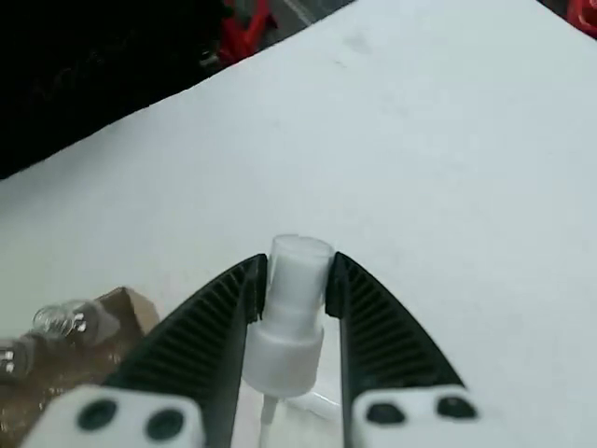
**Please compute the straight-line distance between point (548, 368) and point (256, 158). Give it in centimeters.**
32.0 cm.

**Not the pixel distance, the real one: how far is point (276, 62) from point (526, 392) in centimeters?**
42.0 cm.

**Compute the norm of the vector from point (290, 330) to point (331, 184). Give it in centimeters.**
28.5 cm.

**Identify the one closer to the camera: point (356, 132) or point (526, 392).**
Point (526, 392).

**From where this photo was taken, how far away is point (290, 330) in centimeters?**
14.1 cm.

